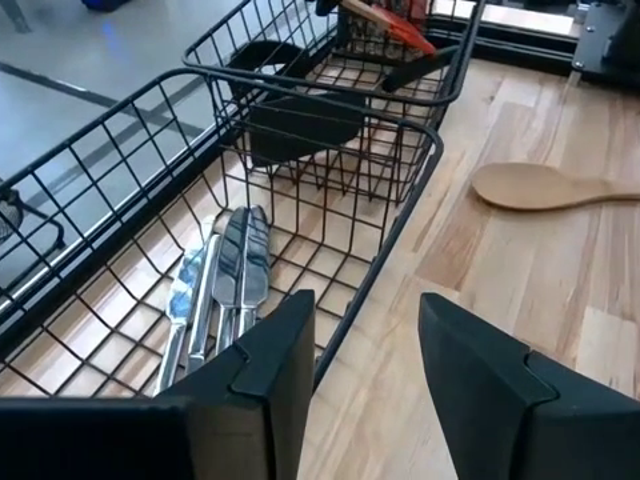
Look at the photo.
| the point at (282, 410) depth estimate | 2.7in |
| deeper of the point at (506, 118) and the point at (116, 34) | The point at (116, 34) |
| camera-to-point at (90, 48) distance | 106.4in |
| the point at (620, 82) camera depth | 19.7in |
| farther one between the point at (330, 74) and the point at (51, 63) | The point at (51, 63) |
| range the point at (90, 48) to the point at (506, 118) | 116.3in |
